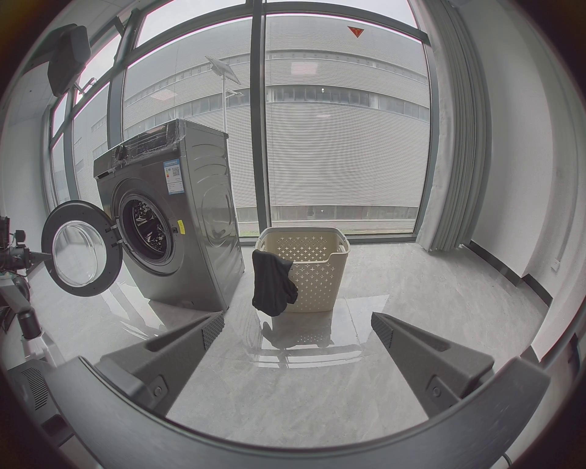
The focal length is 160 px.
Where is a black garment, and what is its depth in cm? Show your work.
Position in the image: (275, 290)
Edges: (254, 283), (293, 282)
Span in the image = √((293 - 254)² + (283 - 282)²) = 39 px
Actual span ≈ 15.5 cm
Distance = focal length · actual span / span in the image = 160 · 15.5 / 39 = 63.6 cm
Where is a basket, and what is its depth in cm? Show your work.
Position in the image: (318, 251)
Edges: (302, 228), (302, 312)
Span in the image = 312 - 228 = 84 px
Actual span ≈ 41.7 cm
Distance = focal length · actual span / span in the image = 160 · 41.7 / 84 = 79.4 cm
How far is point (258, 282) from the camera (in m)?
0.610
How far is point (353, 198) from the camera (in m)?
1.270
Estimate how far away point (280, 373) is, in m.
0.468
